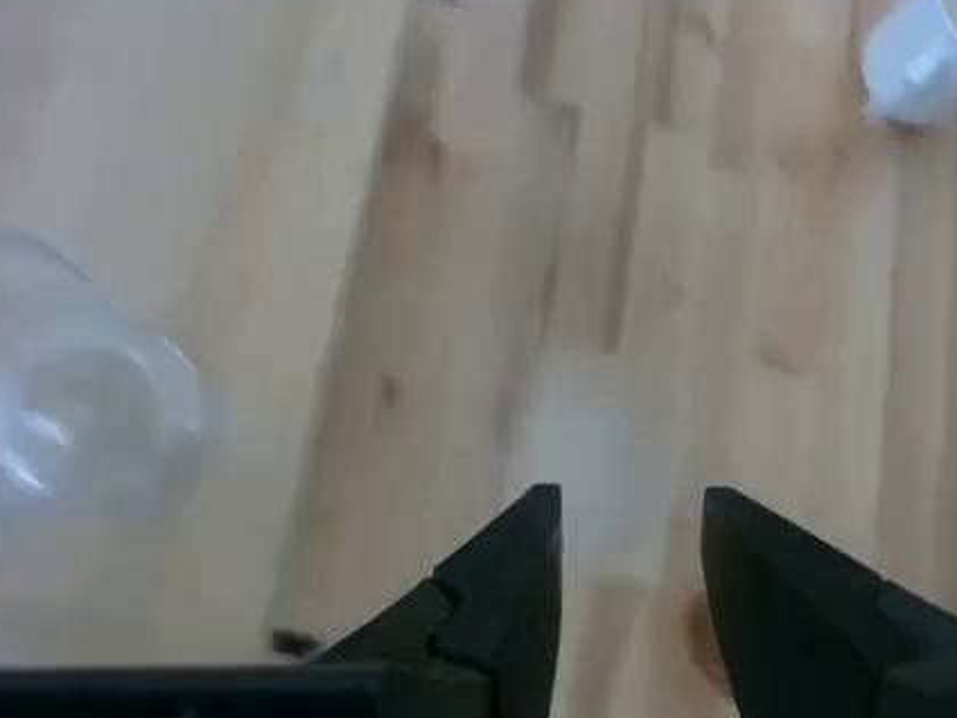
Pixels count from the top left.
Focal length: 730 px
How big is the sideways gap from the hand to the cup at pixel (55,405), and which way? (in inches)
7.2 in to the left

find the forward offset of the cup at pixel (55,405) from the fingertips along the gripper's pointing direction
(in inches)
5.1 in

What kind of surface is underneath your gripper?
It is a light brown wooden surface with visible grain and knots.

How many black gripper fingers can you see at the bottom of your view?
There are two black gripper fingers.

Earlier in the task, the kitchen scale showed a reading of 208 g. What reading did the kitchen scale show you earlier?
208 g

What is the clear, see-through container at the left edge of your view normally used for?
Holding drinks or other contents

